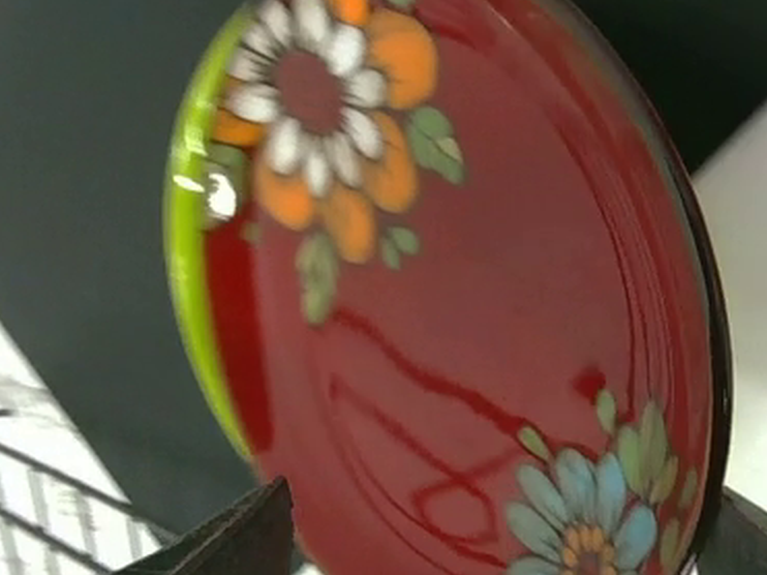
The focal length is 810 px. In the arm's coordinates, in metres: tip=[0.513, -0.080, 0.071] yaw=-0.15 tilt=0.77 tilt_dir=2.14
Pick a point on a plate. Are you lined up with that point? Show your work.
Plate: pixel (491, 325)
Spot straight below the gripper: (532, 476)
Offset right in the picture ≈ -0.011 m
Offset up in the picture ≈ 0.029 m
Picture right, in the arm's axes = (cos(yaw), sin(yaw)) = (cos(-0.15), sin(-0.15)) = (0.989, -0.149)
Picture up, in the arm's axes = (-sin(yaw), cos(yaw)) = (0.149, 0.989)
Move = offset right × picture right + offset up × picture up = -0.011 × (0.989, -0.149) + 0.029 × (0.149, 0.989) = (-0.007, 0.030) m
New position = tip + move = (0.513, -0.080) + (-0.007, 0.030) = (0.506, -0.050) m
Length of the move = √((-0.007)² + 0.030²) = 0.031 m
Lined up (within 0.02 m)? 0.031 ≥ 0.02, so no
